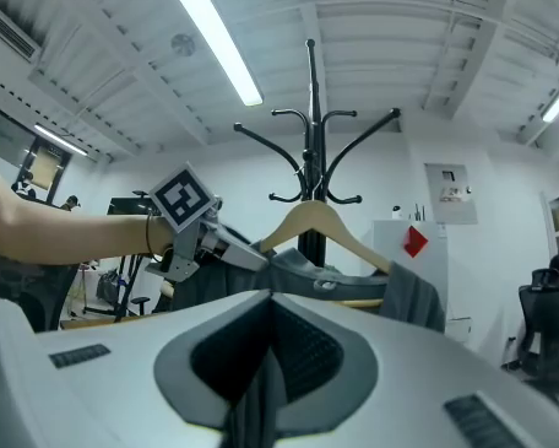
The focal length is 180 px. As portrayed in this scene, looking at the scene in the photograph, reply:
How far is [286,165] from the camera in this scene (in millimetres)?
1952

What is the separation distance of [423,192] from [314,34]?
150.4cm

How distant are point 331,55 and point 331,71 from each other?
0.161 metres

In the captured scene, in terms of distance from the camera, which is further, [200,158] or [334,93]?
[200,158]

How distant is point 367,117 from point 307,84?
0.791 m

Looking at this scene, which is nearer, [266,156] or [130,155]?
[266,156]

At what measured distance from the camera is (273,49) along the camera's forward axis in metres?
1.134

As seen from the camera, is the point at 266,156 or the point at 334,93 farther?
the point at 266,156

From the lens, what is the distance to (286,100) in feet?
5.500

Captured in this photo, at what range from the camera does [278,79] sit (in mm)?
1430

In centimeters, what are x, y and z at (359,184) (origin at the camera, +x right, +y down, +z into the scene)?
(76.9, -36.1, 166.2)

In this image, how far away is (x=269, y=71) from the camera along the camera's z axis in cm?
135.5

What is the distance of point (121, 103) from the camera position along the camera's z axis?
166.0 centimetres

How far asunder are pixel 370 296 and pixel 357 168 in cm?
171.6

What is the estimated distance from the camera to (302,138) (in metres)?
2.000

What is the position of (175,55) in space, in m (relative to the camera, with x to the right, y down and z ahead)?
(-0.947, -1.525, 1.139)

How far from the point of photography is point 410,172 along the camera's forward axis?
1.553 meters

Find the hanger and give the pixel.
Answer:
(321, 224)
